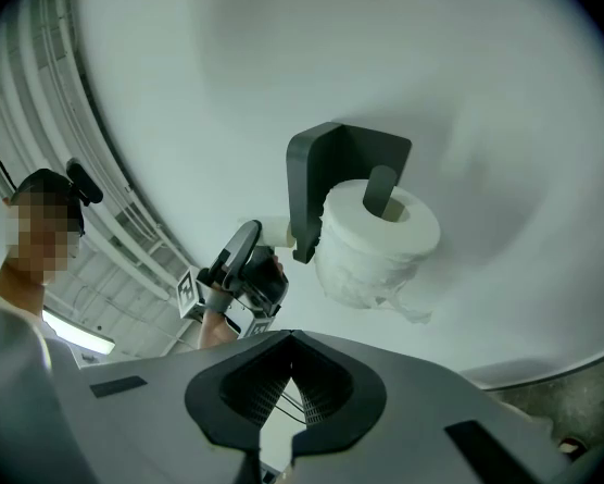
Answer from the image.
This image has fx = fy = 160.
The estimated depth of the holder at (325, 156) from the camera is 152 millimetres.
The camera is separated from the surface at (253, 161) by 265 millimetres.
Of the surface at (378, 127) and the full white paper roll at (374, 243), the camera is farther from the surface at (378, 127).
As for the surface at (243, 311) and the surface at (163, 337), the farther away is the surface at (163, 337).
